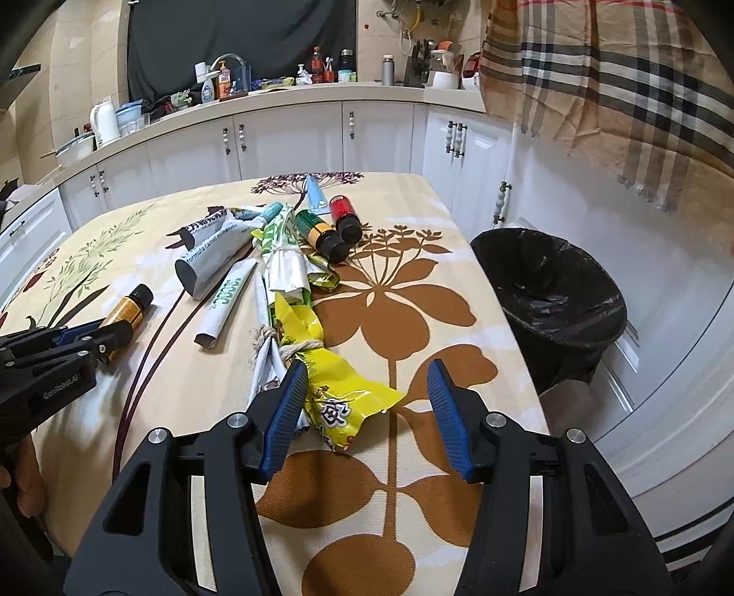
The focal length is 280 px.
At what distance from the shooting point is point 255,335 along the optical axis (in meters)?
0.169

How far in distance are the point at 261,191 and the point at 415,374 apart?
0.347 meters

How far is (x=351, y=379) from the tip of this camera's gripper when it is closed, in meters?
0.010

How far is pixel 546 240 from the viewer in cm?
43.7

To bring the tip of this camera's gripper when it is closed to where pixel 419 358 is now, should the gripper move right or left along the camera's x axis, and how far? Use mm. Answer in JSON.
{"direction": "right", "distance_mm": 28}

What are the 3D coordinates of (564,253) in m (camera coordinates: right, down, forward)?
(0.356, -0.076, 0.423)

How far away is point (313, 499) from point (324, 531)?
0.016 meters

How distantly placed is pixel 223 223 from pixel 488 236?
38.8 centimetres

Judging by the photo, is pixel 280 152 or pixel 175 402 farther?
pixel 280 152

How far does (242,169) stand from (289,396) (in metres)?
1.194

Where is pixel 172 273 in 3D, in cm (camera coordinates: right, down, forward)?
(-18.8, -2.1, 22.3)

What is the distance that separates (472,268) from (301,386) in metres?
0.172

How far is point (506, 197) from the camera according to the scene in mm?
618

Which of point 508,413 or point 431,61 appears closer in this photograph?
point 508,413

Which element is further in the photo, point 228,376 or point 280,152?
point 280,152

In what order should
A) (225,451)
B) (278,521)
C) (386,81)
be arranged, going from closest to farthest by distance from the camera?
(225,451) → (278,521) → (386,81)

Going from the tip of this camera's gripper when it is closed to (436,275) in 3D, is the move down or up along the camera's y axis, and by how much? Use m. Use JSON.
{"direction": "up", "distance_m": 0.052}

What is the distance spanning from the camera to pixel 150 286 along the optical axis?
208 mm

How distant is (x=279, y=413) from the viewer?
8.1 cm

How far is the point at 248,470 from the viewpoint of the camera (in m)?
0.060

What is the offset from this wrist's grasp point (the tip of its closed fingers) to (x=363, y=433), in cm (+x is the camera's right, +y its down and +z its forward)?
(-0.4, 2.9, -0.6)

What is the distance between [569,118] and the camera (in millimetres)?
306

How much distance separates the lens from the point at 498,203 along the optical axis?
2.086 feet

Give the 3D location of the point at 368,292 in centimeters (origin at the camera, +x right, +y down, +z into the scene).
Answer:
(0.0, -0.2, 20.1)

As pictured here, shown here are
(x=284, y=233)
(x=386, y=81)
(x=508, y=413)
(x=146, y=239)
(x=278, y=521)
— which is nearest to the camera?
(x=278, y=521)

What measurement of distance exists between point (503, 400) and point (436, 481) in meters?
0.058

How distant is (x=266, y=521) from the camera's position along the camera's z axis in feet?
0.282
